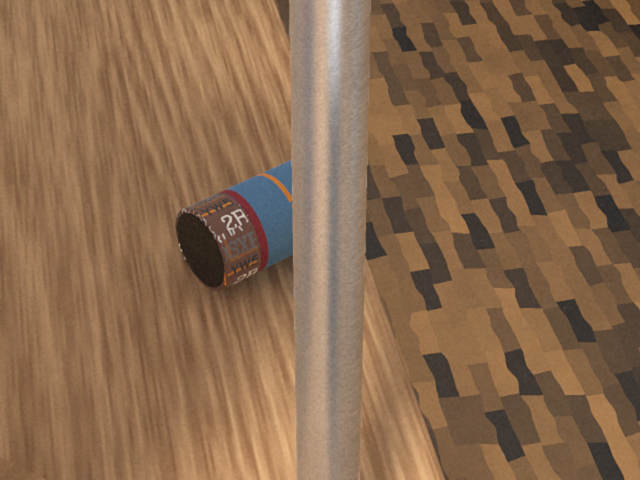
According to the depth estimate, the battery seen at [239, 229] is 422 mm from the camera.
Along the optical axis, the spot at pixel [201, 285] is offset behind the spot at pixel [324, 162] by 191 mm.
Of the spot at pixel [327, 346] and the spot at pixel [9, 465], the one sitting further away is the spot at pixel [9, 465].
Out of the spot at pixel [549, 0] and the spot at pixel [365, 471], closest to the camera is the spot at pixel [365, 471].
